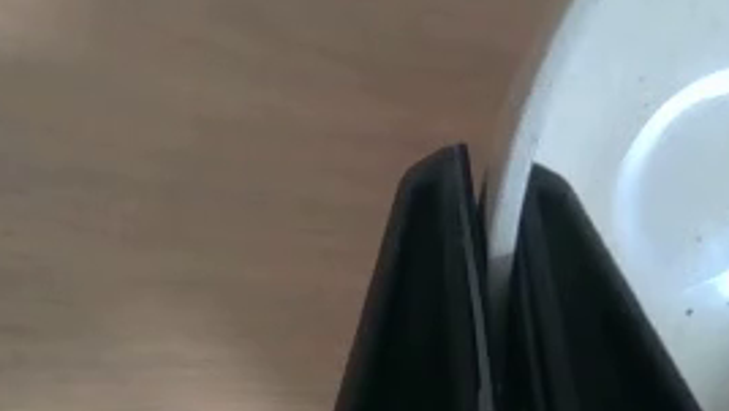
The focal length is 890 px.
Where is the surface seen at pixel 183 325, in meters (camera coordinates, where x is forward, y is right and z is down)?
(0.147, -0.029, 0.020)

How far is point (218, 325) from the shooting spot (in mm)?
149

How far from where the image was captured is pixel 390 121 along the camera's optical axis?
0.17m

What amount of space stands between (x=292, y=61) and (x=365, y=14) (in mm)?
20

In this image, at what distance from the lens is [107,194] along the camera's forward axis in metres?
0.15

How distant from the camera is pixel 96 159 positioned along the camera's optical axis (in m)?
0.15

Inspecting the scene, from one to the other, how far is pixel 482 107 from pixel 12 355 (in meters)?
0.10

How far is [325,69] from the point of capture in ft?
0.57

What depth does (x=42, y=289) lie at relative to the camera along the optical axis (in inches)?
5.52

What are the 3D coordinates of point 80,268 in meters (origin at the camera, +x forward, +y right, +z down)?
(0.143, -0.045, 0.010)

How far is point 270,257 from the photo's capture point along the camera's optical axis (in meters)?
0.16

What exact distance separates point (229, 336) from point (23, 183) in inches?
1.61

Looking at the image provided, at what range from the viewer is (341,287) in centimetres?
16.0

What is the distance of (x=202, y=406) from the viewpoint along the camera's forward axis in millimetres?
144

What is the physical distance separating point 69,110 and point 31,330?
0.123 ft

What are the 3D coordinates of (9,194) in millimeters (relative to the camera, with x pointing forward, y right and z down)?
(143, -56, -2)

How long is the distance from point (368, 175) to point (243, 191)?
0.081ft
